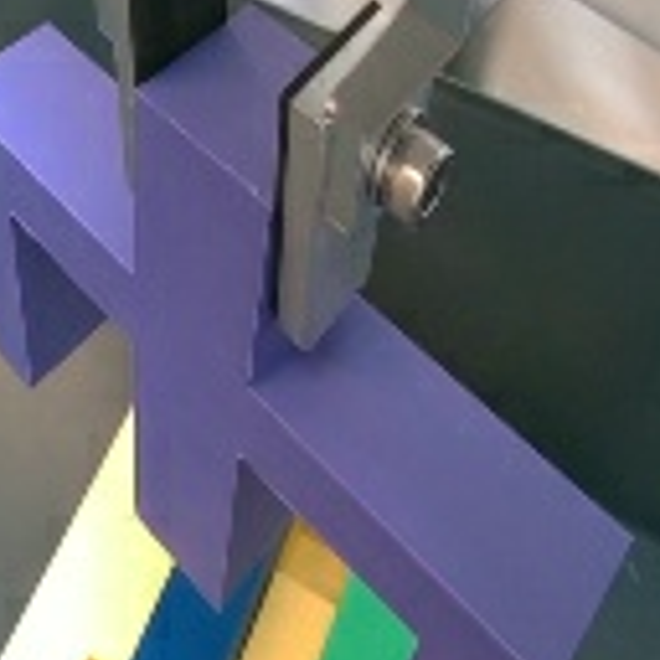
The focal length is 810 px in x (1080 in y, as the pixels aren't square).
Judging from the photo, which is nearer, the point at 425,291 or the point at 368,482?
the point at 368,482

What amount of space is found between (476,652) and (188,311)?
0.068 m

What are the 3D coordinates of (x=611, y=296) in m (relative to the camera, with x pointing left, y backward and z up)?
(-0.141, -0.439, 0.012)

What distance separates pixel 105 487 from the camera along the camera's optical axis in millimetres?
394

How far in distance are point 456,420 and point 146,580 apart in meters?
0.258

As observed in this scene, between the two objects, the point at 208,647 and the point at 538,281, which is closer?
the point at 208,647

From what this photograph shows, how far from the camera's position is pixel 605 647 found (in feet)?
1.481

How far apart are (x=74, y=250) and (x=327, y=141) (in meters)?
0.079

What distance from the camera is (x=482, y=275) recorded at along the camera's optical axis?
18.18 inches

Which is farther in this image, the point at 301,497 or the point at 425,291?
the point at 425,291

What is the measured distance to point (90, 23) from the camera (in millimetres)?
464

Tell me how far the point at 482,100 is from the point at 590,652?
8.87 inches

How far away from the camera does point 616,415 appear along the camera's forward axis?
0.464m

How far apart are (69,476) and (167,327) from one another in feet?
1.065

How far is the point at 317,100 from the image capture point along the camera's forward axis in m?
0.115

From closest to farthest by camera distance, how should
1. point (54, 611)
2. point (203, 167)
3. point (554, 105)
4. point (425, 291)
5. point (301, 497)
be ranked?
point (203, 167) → point (301, 497) → point (54, 611) → point (425, 291) → point (554, 105)

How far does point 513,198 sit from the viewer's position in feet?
1.434

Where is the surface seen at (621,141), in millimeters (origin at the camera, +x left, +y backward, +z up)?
(-176, -535, 86)

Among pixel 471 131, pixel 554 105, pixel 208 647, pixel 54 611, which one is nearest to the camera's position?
pixel 208 647

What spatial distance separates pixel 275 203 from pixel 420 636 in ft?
0.214

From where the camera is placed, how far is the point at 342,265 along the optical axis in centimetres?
13.6

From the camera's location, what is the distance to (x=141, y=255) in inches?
6.06

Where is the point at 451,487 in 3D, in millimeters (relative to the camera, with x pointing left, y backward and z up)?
(-21, -147, -21)
